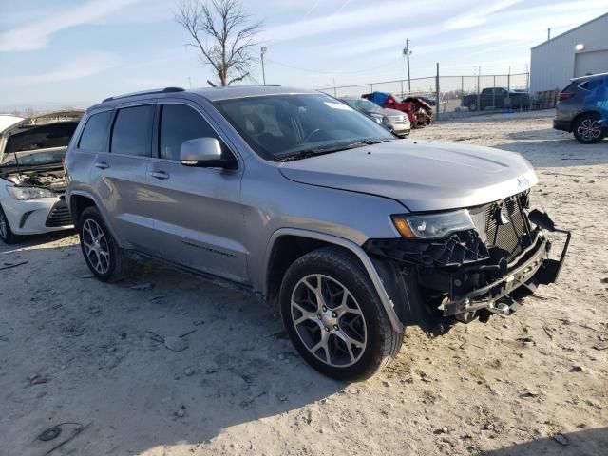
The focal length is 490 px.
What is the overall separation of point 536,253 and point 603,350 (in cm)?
81

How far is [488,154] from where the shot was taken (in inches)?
140

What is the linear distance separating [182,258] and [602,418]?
10.4 feet

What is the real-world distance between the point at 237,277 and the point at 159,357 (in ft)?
2.78

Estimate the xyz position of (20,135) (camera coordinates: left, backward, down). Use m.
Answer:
(4.73, -8.25, -1.54)

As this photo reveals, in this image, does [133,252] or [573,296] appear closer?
[573,296]

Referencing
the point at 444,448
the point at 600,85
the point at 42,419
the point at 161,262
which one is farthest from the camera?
the point at 600,85

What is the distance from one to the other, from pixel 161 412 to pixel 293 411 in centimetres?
81

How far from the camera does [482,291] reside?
108 inches

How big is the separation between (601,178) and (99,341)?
811 cm

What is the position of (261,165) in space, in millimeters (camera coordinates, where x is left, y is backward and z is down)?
(291, -3402, -428)

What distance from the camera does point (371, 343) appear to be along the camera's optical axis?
296 cm

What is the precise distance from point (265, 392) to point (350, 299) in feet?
2.72

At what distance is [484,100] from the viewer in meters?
31.7

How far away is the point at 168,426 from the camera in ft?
9.61

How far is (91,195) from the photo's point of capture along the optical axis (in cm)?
517

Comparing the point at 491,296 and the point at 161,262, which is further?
the point at 161,262

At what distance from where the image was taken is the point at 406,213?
2.70m

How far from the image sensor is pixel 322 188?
3.04 m

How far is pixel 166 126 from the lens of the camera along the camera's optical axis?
425 centimetres

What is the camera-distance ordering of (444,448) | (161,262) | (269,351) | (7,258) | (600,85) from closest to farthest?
(444,448)
(269,351)
(161,262)
(7,258)
(600,85)

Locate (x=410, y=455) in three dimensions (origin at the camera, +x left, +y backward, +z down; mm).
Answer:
(-552, -2555, 1175)

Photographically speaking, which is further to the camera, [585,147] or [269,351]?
[585,147]
